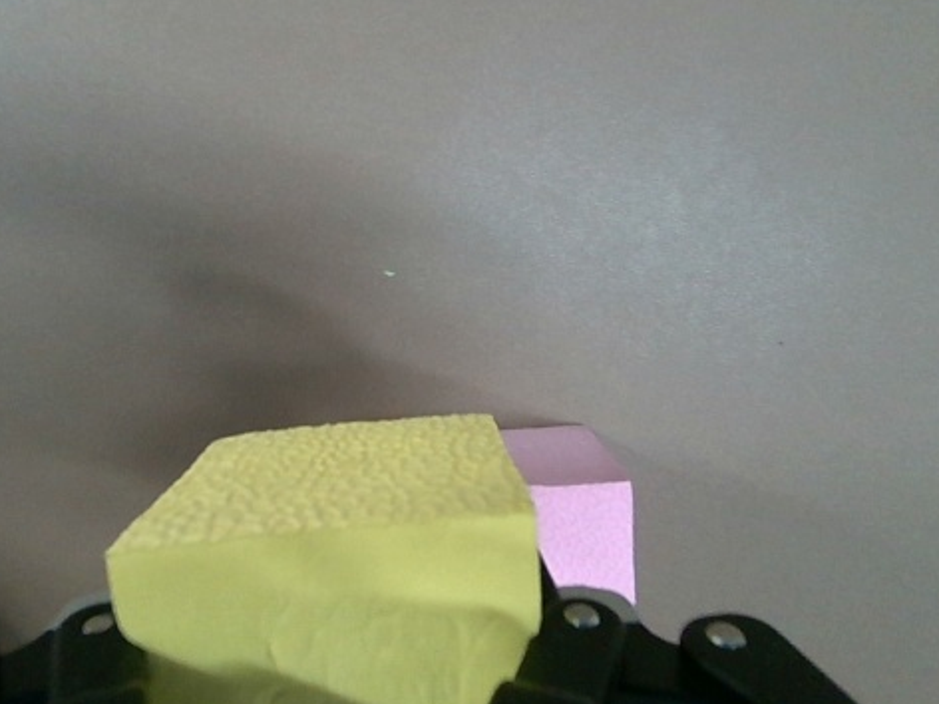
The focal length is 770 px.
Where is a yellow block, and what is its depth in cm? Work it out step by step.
Location: (331, 577)
Edge pixels: (114, 598), (538, 567)
Span in pixels = sqrt((538 - 114)**2 + (598 - 567)**2) = 425 px
Real span ~ 5.7 cm
Depth = focal length * real span / span in pixels = 770 * 5.7 / 425 = 10.3 cm
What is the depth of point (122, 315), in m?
0.28
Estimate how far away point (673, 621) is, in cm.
28.6
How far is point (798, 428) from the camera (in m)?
0.28
